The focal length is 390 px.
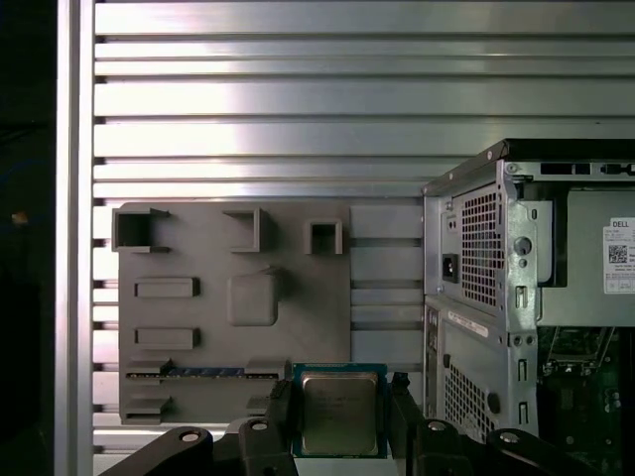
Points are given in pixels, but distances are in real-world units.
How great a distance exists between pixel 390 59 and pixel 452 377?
0.293 meters

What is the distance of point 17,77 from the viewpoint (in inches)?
49.08

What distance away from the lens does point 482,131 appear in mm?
377

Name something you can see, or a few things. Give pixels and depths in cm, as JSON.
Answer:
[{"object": "cpu", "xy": [339, 412], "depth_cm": 15.1}]

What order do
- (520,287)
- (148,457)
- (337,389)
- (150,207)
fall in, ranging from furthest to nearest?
(150,207)
(520,287)
(337,389)
(148,457)

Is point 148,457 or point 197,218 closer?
point 148,457

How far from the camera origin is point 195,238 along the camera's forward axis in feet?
1.223

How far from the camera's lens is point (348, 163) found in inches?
14.89

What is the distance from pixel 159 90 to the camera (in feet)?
1.254

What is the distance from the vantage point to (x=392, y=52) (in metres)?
0.378

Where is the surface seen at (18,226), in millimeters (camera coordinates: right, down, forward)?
(-945, -54, 1233)

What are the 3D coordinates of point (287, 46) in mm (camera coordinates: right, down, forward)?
(-28, -192, 380)

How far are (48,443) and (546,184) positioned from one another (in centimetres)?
154.9

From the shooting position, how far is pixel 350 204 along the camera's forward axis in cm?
37.8

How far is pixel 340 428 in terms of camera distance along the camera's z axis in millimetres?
150

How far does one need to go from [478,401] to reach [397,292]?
0.146 m

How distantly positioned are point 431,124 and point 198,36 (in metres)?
0.242

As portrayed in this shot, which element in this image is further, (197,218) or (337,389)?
(197,218)
